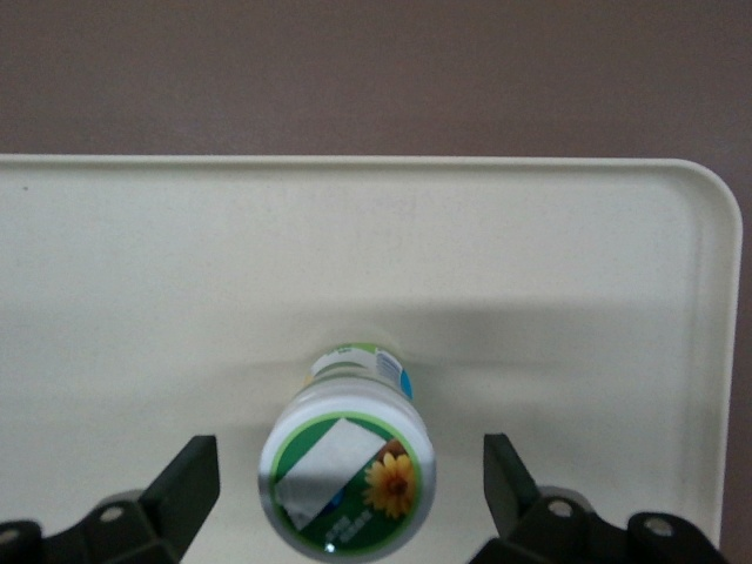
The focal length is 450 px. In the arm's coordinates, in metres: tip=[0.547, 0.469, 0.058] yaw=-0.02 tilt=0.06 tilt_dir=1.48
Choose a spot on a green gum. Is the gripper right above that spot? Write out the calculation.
Green gum: at (348, 479)
Spot straight below the gripper: (353, 438)
Gap right in the picture ≈ 0.000 m
Gap up in the picture ≈ -0.002 m
Picture right, in the arm's axes = (cos(yaw), sin(yaw)) = (cos(-0.02), sin(-0.02)) = (1.000, -0.020)
Picture up, in the arm's axes = (-sin(yaw), cos(yaw)) = (0.020, 1.000)
Move = gap right × picture right + gap up × picture up = 0.000 × (1.000, -0.020) + (-0.002) × (0.020, 1.000) = (0.000, -0.002) m
Target = tip + move = (0.547, 0.469) + (0.000, -0.002) = (0.547, 0.467) m
Length of the move = √(0.000² + (-0.002)²) = 0.002 m
Lined up (within 0.02 m)? 0.002 < 0.02, so yes
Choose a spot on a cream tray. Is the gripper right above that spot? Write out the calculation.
Cream tray: at (353, 260)
Spot straight below the gripper: (353, 438)
Gap right in the picture ≈ -0.003 m
Gap up in the picture ≈ 0.060 m
Picture right, in the arm's axes = (cos(yaw), sin(yaw)) = (cos(-0.02), sin(-0.02)) = (1.000, -0.020)
Picture up, in the arm's axes = (-sin(yaw), cos(yaw)) = (0.020, 1.000)
Move = gap right × picture right + gap up × picture up = -0.003 × (1.000, -0.020) + 0.060 × (0.020, 1.000) = (-0.002, 0.060) m
Target = tip + move = (0.547, 0.469) + (-0.002, 0.060) = (0.545, 0.529) m
Length of the move = √((-0.002)² + 0.060²) = 0.060 m
Lined up (within 0.02 m)? 0.060 ≥ 0.02, so no
